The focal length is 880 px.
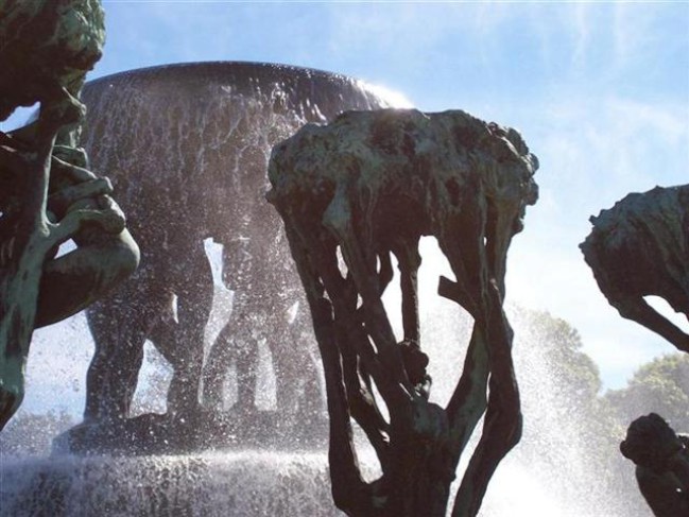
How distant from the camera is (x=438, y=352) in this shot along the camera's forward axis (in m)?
11.7

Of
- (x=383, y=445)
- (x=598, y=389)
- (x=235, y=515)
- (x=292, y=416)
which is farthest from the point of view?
(x=598, y=389)

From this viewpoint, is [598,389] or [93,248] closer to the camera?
[93,248]

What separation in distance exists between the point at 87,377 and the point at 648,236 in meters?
6.01

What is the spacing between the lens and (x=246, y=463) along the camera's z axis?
723 centimetres

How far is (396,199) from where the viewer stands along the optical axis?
4.15 m

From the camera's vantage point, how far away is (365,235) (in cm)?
399

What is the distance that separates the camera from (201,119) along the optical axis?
31.4 feet

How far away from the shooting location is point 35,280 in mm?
3106

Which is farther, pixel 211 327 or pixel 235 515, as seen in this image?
pixel 211 327

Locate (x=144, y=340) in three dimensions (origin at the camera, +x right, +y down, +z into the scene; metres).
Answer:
(-2.09, 0.86, 9.23)

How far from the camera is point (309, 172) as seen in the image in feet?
13.7

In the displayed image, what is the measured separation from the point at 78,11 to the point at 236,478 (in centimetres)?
465

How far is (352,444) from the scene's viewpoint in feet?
13.0

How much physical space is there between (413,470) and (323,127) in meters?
1.68

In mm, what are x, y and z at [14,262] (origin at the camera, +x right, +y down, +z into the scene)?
(-1165, 15, 3108)

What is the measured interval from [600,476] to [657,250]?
14.2 m

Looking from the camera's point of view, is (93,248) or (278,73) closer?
(93,248)

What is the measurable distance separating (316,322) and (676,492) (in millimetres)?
1872

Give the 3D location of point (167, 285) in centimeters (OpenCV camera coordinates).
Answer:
(-189, 28, 939)

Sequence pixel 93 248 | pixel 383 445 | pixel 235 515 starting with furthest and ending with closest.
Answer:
pixel 235 515 > pixel 383 445 > pixel 93 248

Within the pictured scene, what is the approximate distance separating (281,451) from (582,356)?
2505cm

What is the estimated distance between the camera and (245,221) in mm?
9665
